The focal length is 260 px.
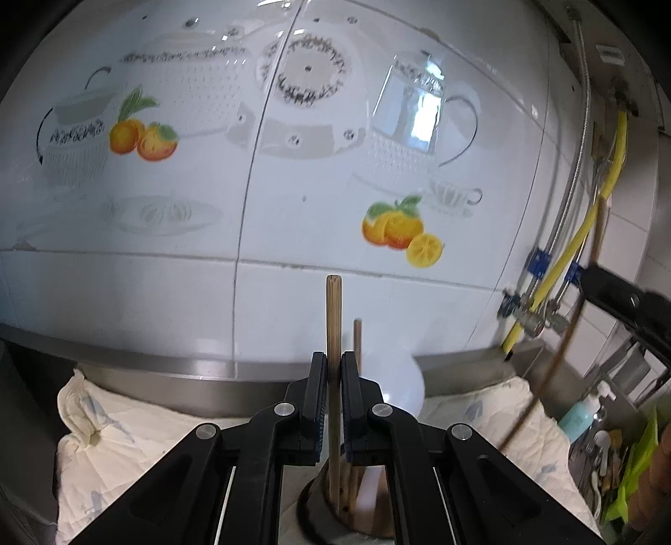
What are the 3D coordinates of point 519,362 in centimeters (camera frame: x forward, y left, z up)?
(43.8, -39.5, -15.3)

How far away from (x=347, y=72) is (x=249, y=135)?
0.300ft

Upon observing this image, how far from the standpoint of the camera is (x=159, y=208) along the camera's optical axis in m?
0.158

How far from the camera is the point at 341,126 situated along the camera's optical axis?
0.170 metres

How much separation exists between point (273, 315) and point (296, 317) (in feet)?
0.072

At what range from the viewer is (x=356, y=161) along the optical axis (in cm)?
18.8

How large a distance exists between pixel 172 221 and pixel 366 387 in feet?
0.592

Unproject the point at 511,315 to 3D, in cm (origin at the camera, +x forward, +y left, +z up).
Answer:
(37.3, -30.4, -4.2)

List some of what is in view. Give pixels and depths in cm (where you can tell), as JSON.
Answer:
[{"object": "round utensil holder", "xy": [369, 528]}, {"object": "wooden chopstick", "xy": [334, 327], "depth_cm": 12.4}, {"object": "white cloth", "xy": [109, 424]}, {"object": "teal bottle", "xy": [581, 415]}, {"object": "white spoon", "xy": [399, 386]}]

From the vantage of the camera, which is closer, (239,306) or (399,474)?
(399,474)

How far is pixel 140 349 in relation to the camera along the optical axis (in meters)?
0.208

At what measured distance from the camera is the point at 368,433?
2.87 inches

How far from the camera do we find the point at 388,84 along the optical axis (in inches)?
6.25

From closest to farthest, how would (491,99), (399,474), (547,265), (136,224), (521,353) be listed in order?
(399,474)
(136,224)
(491,99)
(547,265)
(521,353)

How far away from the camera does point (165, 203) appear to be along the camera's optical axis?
0.158 meters

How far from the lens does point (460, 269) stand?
27.9 cm

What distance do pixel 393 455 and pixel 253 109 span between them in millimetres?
210
